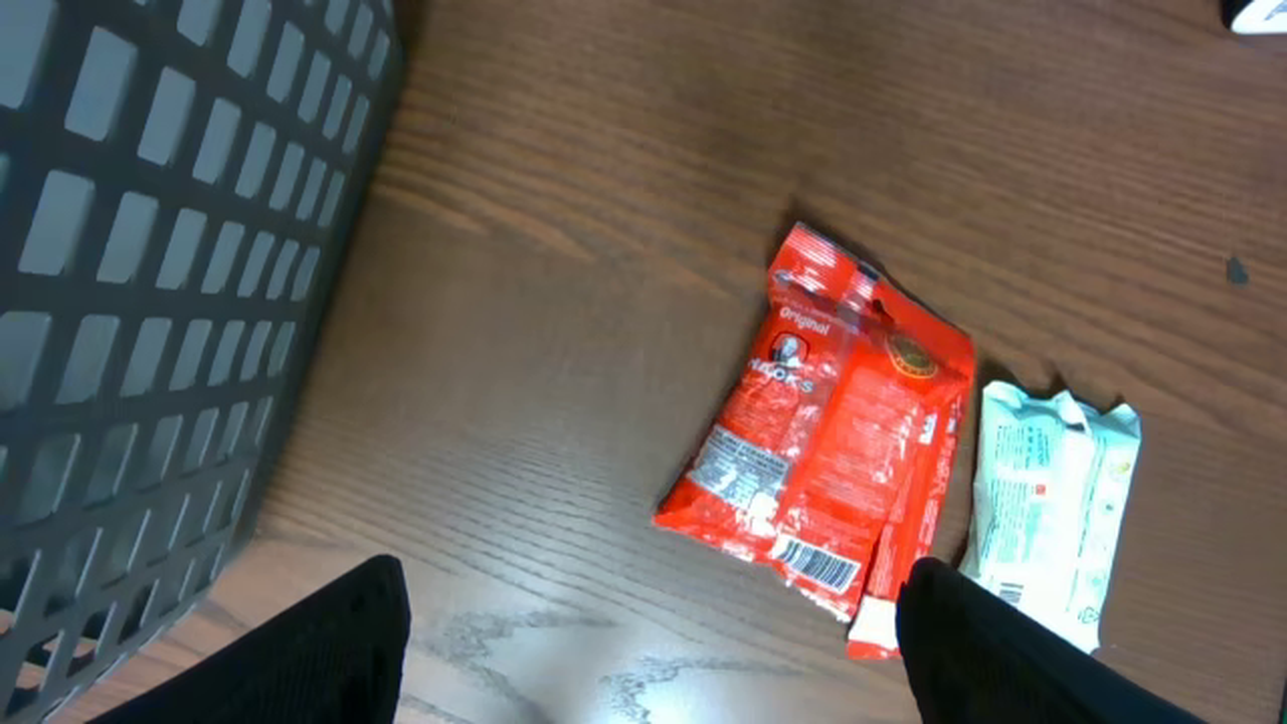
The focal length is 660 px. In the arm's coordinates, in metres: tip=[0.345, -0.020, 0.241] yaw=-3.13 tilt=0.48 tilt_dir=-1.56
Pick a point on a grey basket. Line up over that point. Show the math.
Grey basket: pixel (194, 109)
Going straight down, the gripper lands at: (646, 436)
Error right in the picture: about -0.133 m
Error up in the picture: about 0.109 m
Picture right, in the arm's axes = (cos(yaw), sin(yaw)) = (cos(-3.13), sin(-3.13)) = (-1.000, -0.012)
Picture up, in the arm's axes = (-sin(yaw), cos(yaw)) = (0.012, -1.000)
Move = error right * picture right + error up * picture up = -0.133 * (-1.000, -0.012) + 0.109 * (0.012, -1.000) = (0.134, -0.107) m
New position = tip + move = (0.345, -0.020) + (0.134, -0.107) = (0.479, -0.127) m
Length of the move = sqrt(0.134^2 + (-0.107)^2) = 0.171 m
Already lined up (within 0.02 m)? 0.171 >= 0.02, so no
